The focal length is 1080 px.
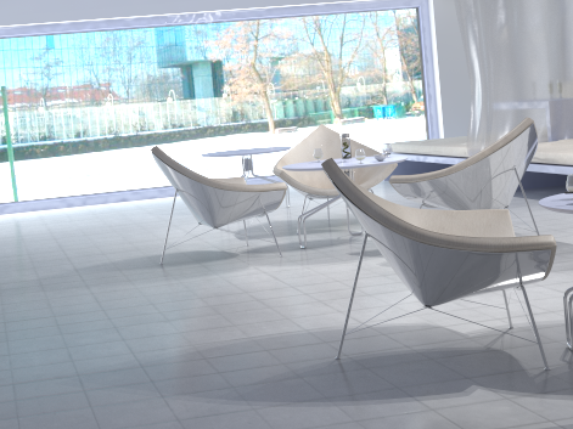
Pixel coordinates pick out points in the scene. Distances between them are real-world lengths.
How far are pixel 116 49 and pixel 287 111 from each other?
2.35 meters

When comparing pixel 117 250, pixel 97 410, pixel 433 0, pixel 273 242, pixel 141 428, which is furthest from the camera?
pixel 433 0

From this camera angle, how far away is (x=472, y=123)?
9642 mm

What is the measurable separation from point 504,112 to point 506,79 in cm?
29

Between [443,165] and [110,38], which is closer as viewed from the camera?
[443,165]

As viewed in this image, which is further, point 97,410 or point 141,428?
point 97,410

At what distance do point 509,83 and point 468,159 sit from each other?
359 centimetres

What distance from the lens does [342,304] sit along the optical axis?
204 inches

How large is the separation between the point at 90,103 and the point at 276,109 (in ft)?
7.85

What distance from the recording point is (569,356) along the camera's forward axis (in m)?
3.96

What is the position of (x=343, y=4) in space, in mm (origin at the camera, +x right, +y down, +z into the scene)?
(650, -2394, 12243)

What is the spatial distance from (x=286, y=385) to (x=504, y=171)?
302 centimetres

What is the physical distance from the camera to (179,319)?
511 cm

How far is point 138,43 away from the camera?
43.5 ft

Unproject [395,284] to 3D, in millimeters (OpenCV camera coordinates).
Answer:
(549, 353, 5579)

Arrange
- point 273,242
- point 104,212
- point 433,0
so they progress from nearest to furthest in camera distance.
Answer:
point 273,242
point 104,212
point 433,0

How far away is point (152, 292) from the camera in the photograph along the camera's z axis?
5889 mm

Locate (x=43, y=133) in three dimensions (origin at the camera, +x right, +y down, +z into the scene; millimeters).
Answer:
(-2981, -993, 13009)

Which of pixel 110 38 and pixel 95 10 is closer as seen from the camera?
pixel 95 10

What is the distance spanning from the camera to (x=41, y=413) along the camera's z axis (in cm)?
367

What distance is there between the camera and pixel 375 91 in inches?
558

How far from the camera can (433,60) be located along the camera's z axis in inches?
495

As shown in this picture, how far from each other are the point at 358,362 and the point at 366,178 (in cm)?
421
